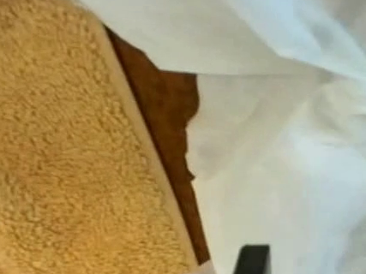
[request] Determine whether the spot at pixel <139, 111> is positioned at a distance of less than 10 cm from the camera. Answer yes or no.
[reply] No
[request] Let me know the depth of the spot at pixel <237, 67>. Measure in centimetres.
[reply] 20.5
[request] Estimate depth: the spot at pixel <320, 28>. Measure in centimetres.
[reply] 18.7
